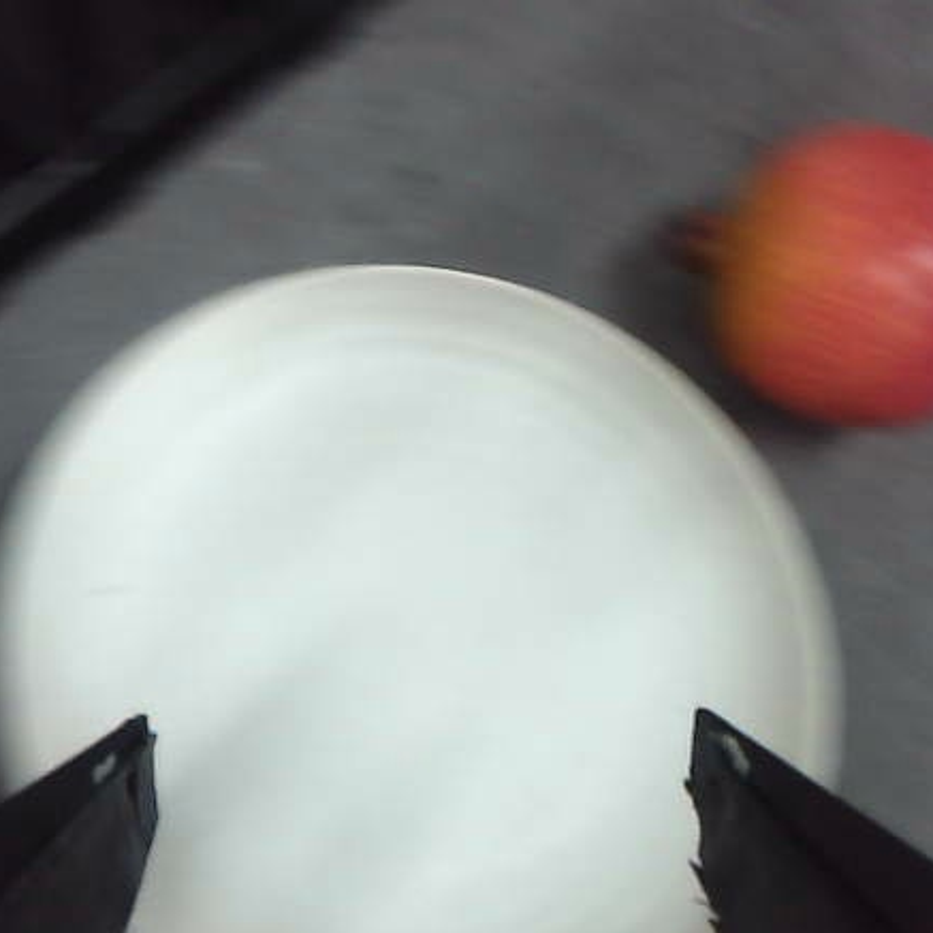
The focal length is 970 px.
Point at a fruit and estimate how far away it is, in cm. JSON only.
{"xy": [863, 257], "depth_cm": 24.7}
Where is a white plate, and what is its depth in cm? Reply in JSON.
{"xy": [419, 556], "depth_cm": 27.5}
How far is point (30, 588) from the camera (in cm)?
24.2
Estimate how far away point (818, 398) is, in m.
0.269
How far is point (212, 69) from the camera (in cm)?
30.0
